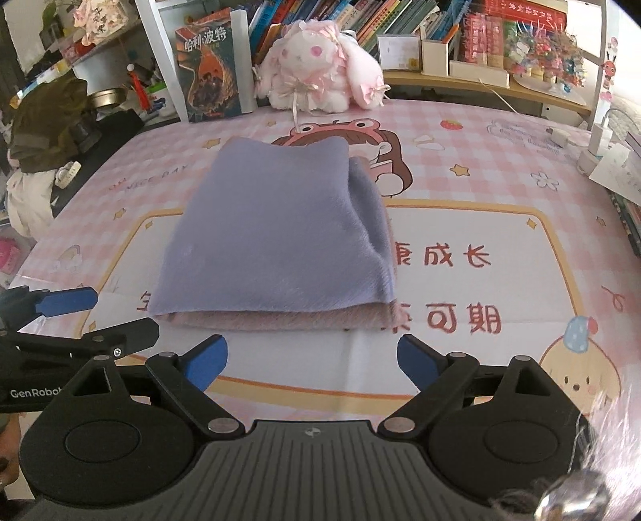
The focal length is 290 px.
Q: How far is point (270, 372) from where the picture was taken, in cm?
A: 20.7 centimeters.
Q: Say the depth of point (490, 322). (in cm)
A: 19.8 centimeters.
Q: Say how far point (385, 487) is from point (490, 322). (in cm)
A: 20.3 centimeters.
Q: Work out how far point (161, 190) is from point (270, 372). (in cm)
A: 34.2 centimeters.
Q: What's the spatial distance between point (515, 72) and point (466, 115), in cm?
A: 19.6 centimeters.
